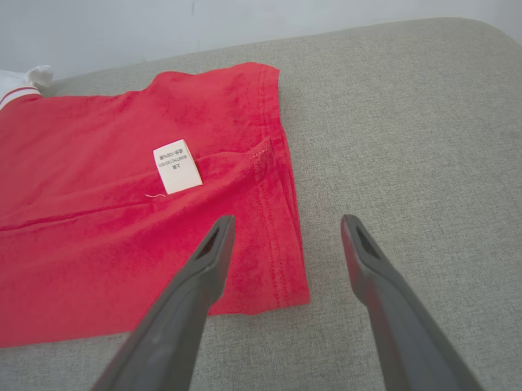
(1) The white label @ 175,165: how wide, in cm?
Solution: ~2.5 centimetres.
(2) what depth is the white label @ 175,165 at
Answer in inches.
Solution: ~7.0 inches.
